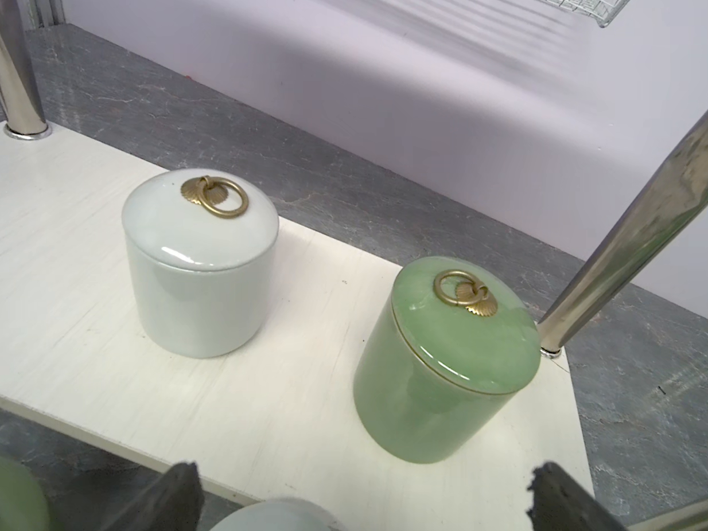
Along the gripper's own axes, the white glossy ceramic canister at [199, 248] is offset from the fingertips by 7.7 cm left, 1.5 cm up and 10.3 cm forward.
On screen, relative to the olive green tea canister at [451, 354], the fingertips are lower.
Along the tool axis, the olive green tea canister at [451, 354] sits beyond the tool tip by 7.7 cm.
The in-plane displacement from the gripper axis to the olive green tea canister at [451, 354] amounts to 4.0 cm right and 2.1 cm down.
